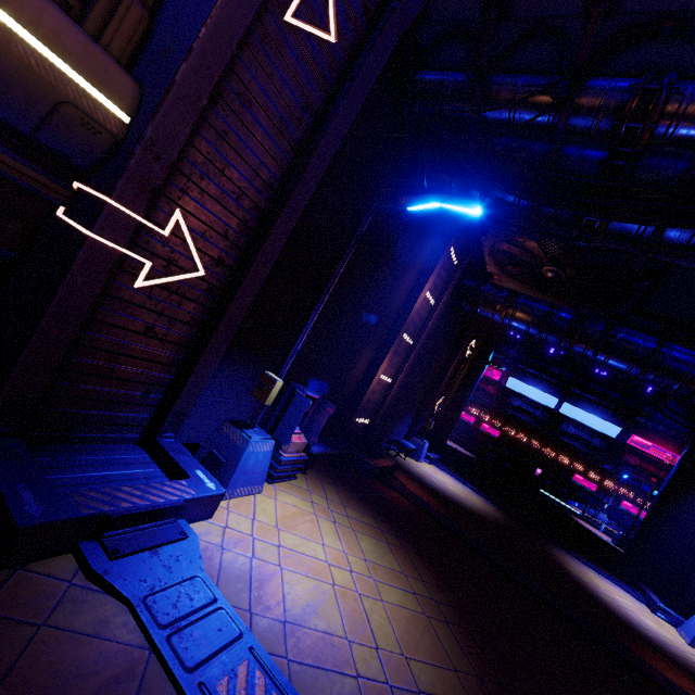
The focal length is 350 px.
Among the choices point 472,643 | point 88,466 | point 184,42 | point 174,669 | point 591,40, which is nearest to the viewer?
point 174,669

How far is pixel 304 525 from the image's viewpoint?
6316 millimetres

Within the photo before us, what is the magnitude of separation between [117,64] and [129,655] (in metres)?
5.84

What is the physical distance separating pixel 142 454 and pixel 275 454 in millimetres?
2448

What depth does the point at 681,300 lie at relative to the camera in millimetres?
10398

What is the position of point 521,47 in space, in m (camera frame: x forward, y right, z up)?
(5.98, 3.00, 5.17)

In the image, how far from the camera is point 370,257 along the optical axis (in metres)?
8.91

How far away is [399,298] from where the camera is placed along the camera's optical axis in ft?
36.6

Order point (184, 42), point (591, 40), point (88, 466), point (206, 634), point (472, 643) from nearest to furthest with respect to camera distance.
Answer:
point (206, 634) → point (184, 42) → point (88, 466) → point (591, 40) → point (472, 643)

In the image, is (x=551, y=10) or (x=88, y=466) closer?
(x=88, y=466)

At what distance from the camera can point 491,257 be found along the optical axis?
1207cm

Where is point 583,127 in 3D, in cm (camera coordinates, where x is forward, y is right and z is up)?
(568, 386, 359)

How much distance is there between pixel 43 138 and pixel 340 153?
14.7 feet

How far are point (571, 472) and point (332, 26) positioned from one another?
50.5 metres

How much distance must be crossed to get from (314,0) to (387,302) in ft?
22.9

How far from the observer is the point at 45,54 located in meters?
3.25

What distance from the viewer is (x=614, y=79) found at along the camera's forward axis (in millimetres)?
5363

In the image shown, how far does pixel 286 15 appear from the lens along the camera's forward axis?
14.2ft

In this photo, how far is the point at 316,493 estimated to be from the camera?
782 cm

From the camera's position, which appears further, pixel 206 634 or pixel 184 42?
pixel 184 42

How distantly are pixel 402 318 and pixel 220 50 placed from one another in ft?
27.9

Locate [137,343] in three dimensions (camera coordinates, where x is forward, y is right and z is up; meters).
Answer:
(4.88, -2.95, 0.05)
